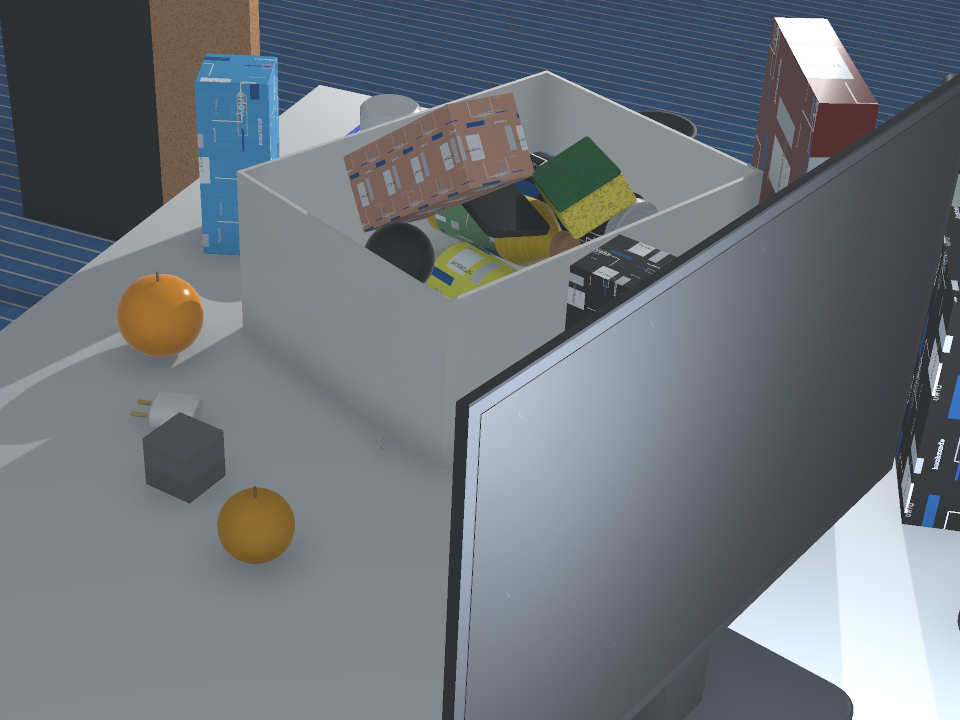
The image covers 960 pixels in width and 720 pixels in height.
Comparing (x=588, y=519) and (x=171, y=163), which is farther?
(x=171, y=163)

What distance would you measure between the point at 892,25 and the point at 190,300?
358.9 centimetres

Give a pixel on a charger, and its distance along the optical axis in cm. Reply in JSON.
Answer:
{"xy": [170, 407], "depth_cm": 145.2}

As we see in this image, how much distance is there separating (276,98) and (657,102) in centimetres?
258.5

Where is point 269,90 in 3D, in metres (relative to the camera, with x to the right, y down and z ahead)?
(-0.210, -0.269, 1.637)

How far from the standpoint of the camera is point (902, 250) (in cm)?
113.9

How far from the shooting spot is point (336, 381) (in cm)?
151.5

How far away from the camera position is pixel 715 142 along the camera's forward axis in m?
3.98

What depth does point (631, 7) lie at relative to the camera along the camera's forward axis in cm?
471.9

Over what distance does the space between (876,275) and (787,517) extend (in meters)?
0.18

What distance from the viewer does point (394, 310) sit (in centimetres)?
140.2

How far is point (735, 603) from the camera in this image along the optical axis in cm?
114.2

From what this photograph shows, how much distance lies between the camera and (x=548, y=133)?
70.03 inches

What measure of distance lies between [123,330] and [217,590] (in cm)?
34.5

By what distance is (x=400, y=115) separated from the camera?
1754mm

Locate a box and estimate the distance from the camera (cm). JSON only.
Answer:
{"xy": [439, 161], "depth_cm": 141.4}

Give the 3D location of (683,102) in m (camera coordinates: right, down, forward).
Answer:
(0.518, -0.655, 4.172)

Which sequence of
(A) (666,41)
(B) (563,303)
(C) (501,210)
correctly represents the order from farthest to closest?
(A) (666,41) > (C) (501,210) > (B) (563,303)

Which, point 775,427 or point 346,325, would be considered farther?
point 346,325
